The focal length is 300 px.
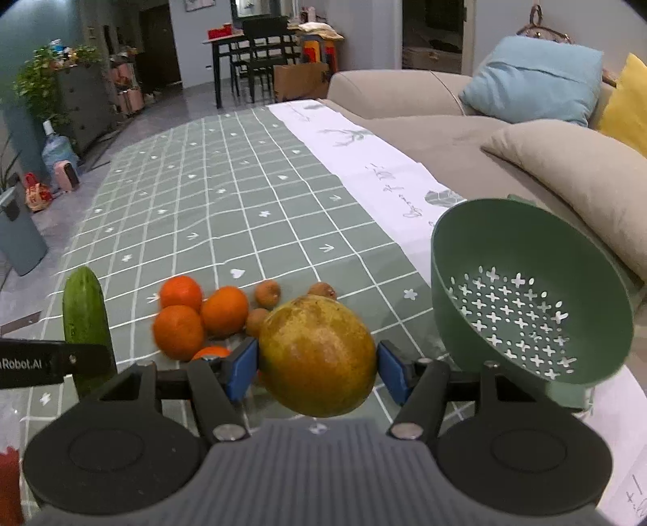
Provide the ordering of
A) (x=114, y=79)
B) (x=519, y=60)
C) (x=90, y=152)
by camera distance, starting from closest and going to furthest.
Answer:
(x=519, y=60) < (x=90, y=152) < (x=114, y=79)

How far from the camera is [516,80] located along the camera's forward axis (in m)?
0.643

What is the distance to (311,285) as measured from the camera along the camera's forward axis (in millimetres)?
301

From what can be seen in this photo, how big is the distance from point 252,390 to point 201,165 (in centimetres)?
46.8

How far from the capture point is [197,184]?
0.477 meters

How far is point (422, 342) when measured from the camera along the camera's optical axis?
0.810ft

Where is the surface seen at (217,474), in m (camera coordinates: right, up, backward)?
(-0.018, -0.035, -0.042)

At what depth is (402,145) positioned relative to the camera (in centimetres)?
55.3

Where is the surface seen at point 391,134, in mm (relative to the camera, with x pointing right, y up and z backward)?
(155, 302, -599)

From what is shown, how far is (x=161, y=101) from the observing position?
3527mm

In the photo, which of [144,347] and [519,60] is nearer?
[144,347]

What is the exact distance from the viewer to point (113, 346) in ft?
0.832

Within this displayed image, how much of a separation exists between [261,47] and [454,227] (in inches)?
121.50

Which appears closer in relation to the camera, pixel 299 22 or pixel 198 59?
pixel 299 22

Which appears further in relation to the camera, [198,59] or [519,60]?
[198,59]

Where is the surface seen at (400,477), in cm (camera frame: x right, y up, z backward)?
(1.4, -3.5, -4.2)

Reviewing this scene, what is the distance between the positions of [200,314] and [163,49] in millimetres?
5453

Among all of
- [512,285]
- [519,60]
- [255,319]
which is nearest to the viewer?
[255,319]

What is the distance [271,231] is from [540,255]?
0.310m

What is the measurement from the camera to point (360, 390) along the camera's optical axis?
11.7 cm

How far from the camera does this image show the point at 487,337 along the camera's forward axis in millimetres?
231

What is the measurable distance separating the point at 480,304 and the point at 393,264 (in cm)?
10.1

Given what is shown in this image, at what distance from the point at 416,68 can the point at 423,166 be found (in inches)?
121.35
